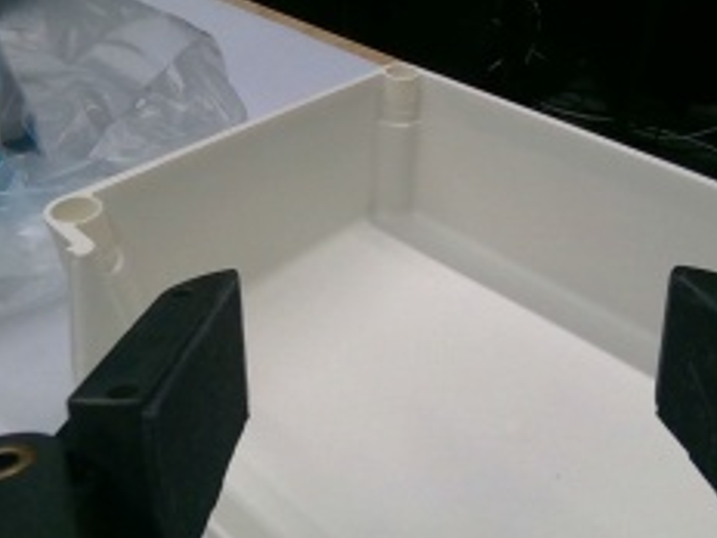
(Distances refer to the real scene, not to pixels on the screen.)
Question: dist the point at [696, 381] to the point at [26, 320]?
Answer: 0.290 meters

Question: Identify whichever of the point at [622, 106] and the point at [26, 320] lies farther from the camera.
Answer: the point at [622, 106]

Question: Which of the point at [72, 146] and the point at [137, 103] is the camera farther from?
Answer: the point at [72, 146]

Question: From where this photo was taken, how far away is the point at [474, 217]?
Answer: 0.338 meters

Question: If you measured from the camera, would the point at [619, 375] or the point at [696, 381] be closer?
Answer: the point at [696, 381]

Question: how far is the point at [619, 375] from the point at [474, 217] in real life
Answer: 0.104 meters

